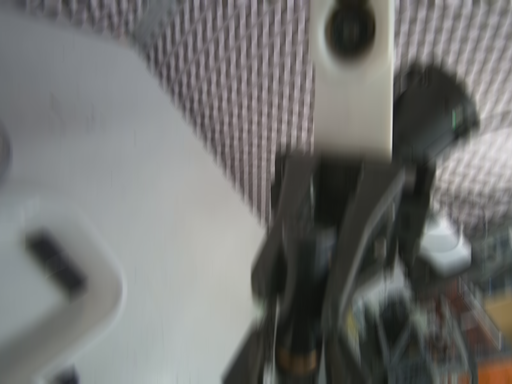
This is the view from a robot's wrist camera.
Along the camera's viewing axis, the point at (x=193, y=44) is 65cm out.
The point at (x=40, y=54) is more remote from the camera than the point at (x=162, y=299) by 7cm.
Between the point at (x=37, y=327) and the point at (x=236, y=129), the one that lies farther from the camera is the point at (x=236, y=129).
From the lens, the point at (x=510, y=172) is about 51cm away.
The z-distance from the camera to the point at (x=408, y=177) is 12cm.
